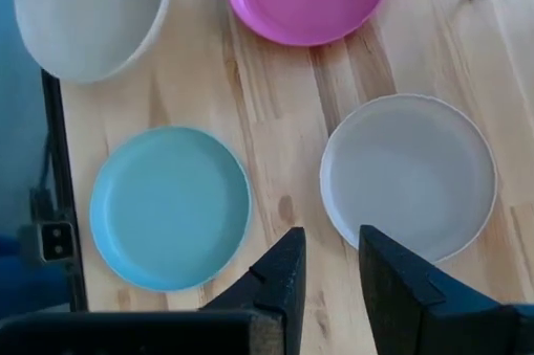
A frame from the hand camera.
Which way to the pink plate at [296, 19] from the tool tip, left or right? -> left
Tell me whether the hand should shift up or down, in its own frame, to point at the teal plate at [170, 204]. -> down
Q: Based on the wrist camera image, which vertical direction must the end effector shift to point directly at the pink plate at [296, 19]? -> up
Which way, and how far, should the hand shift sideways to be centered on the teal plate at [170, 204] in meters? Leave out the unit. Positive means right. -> -0.165
